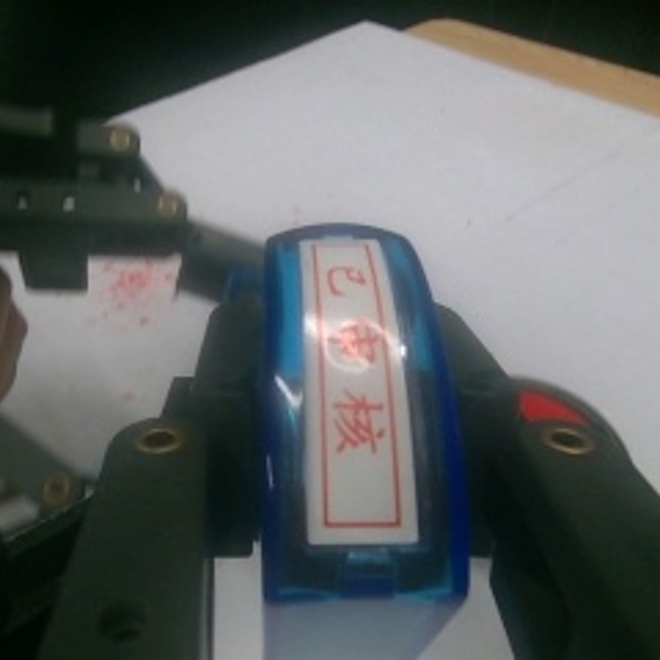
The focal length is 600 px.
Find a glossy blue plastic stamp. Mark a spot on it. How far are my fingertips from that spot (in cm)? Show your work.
Where the fingertips would meet: at (326, 364), depth ≈ 11.2 cm
Glossy blue plastic stamp: at (367, 543), depth ≈ 7.2 cm
Ahead = object depth - fingertip depth = 7.2 - 11.2 = -4.0 cm
Right of the fingertips ≈ 0.2 cm
Down from the fingertips ≈ 1.9 cm
Straight-line distance = sqrt(ahead^2 + right^2 + down^2) = sqrt((-4.0)^2 + 0.2^2 + 1.9^2) = 4.4 cm
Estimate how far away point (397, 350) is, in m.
0.082
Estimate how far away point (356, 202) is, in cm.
33.6
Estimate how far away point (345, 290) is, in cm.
8.8
